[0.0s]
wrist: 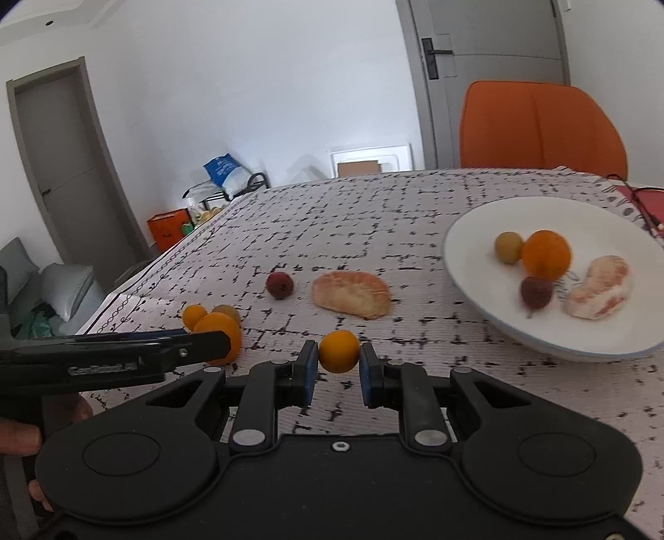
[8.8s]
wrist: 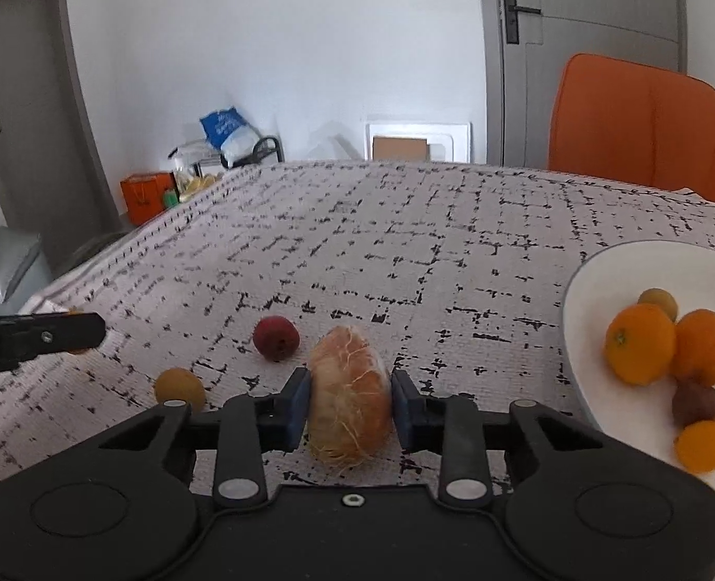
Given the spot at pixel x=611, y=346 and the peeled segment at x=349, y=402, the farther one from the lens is the spot at pixel x=611, y=346.
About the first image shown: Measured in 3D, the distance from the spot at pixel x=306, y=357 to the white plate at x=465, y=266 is 16 centimeters.
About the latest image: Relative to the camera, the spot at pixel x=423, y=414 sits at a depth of 10 centimeters.
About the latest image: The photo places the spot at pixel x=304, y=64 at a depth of 159 centimeters.
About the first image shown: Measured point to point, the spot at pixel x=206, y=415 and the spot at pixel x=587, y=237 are 32 centimeters apart.
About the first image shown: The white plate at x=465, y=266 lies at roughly 22 centimeters from the camera.
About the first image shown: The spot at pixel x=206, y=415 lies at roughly 7 centimeters from the camera.
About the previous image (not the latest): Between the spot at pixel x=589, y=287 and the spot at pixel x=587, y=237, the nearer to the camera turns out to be the spot at pixel x=589, y=287.
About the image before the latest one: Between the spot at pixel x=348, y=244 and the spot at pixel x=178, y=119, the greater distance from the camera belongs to the spot at pixel x=178, y=119.
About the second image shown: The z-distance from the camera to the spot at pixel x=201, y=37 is 163 centimeters.
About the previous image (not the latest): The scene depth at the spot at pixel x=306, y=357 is 11 centimeters.
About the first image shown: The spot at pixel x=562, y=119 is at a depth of 56 centimeters.
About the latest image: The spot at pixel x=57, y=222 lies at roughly 199 centimeters from the camera.
